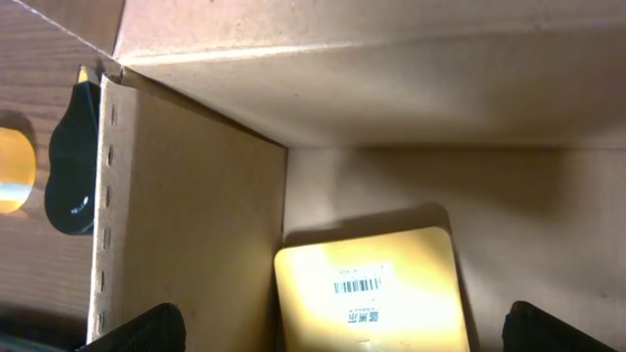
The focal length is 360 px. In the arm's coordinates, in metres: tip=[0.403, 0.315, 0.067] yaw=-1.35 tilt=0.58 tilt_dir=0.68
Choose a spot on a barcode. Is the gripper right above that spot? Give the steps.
Barcode: at (357, 286)
Where the gripper would land: (378, 295)
Offset right in the picture ≈ -0.009 m
Offset up in the picture ≈ 0.003 m
Picture right, in the arm's axes = (cos(yaw), sin(yaw)) = (cos(-1.35), sin(-1.35)) = (0.219, -0.976)
Picture up, in the arm's axes = (-sin(yaw), cos(yaw)) = (0.976, 0.219)
Move = offset right × picture right + offset up × picture up = -0.009 × (0.219, -0.976) + 0.003 × (0.976, 0.219) = (0.001, 0.009) m
New position = tip + move = (0.403, 0.315) + (0.001, 0.009) = (0.404, 0.324) m
Distance to move = √(0.001² + 0.009²) = 0.009 m
Lined up (within 0.02 m)? 0.009 < 0.02, so yes
